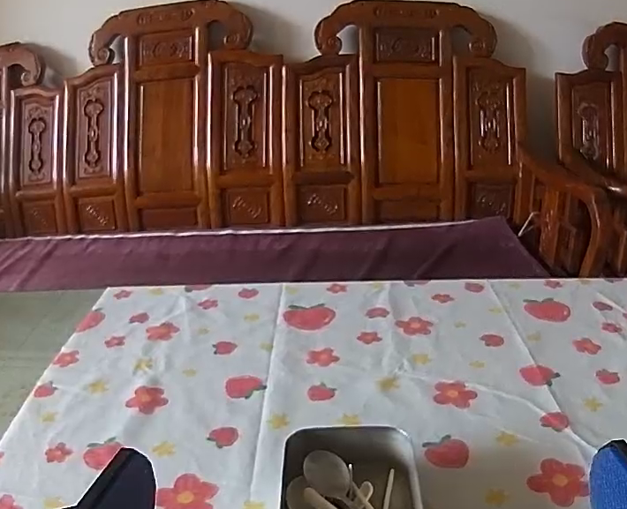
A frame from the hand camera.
Which of these two is further from the camera: the point at (358, 328), the point at (517, 235)? -> the point at (517, 235)
Which of these two is further from the camera: the point at (188, 344), the point at (22, 98)? -> the point at (22, 98)
Which of these two is further from the camera: the point at (577, 380), the point at (619, 139)? -> the point at (619, 139)
In this picture, how far from the camera is the point at (425, 25) in m? A rough figure will do. -> about 1.4m
How far is the point at (425, 25) from the point at (577, 380) in m? A rough figure will do. -> about 1.2m
